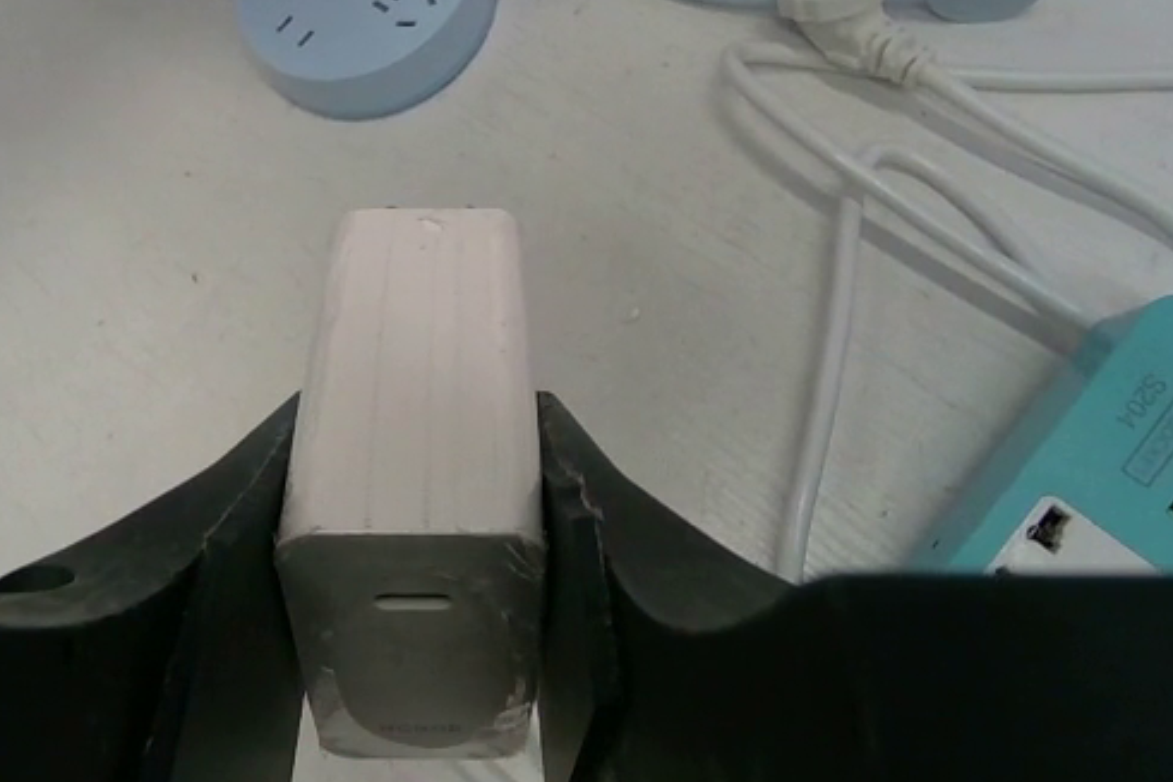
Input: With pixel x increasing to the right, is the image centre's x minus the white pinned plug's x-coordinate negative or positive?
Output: negative
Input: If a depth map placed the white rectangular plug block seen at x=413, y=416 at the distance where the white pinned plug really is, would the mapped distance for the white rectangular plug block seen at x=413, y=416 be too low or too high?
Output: too high
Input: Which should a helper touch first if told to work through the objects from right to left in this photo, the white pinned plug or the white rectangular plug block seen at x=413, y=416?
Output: the white pinned plug
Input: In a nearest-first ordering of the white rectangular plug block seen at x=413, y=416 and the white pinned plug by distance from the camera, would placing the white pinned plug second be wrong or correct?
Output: correct
